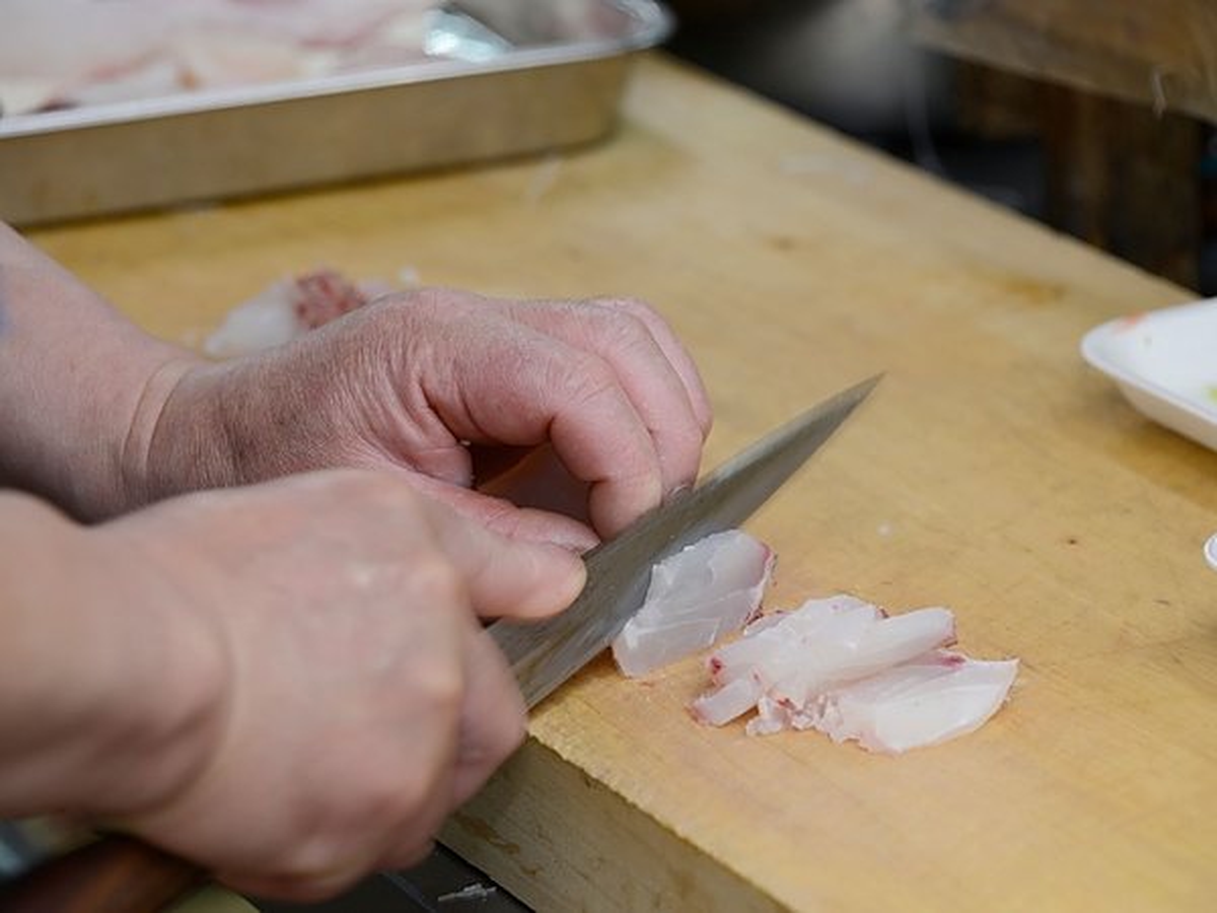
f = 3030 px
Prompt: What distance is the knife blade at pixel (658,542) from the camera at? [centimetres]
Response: 70.0cm.

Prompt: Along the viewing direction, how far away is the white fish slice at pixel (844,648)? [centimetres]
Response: 67.6cm.

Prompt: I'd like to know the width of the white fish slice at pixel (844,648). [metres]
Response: 0.016m.

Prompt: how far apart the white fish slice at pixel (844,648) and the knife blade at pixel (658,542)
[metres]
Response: 0.053m.

